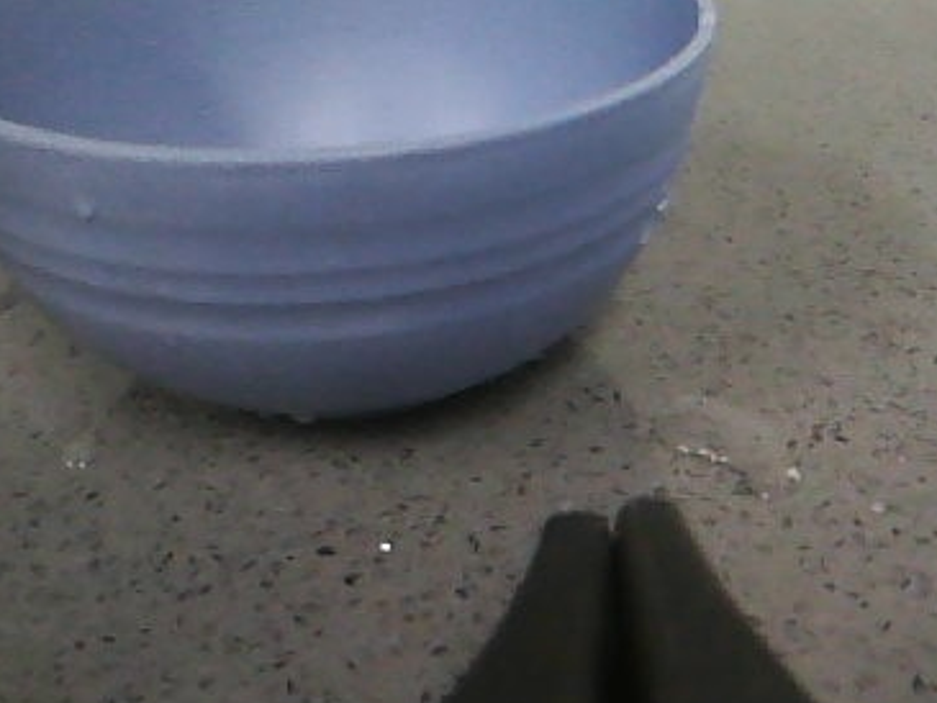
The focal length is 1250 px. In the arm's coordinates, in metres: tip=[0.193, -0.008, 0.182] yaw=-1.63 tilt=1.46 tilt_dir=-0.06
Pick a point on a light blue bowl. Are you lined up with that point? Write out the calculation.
Light blue bowl: at (314, 168)
Spot straight below the gripper: below the picture
Offset right in the picture ≈ -0.042 m
Offset up in the picture ≈ 0.075 m
Picture right, in the arm's axes = (cos(yaw), sin(yaw)) = (cos(-1.63), sin(-1.63)) = (-0.059, -0.998)
Picture up, in the arm's axes = (-sin(yaw), cos(yaw)) = (0.998, -0.059)
Move = offset right × picture right + offset up × picture up = -0.042 × (-0.059, -0.998) + 0.075 × (0.998, -0.059) = (0.077, 0.037) m
Target = tip + move = (0.193, -0.008) + (0.077, 0.037) = (0.270, 0.029) m
Length of the move = √(0.077² + 0.037²) = 0.085 m
Lined up (within 0.02 m)? 0.085 ≥ 0.02, so no
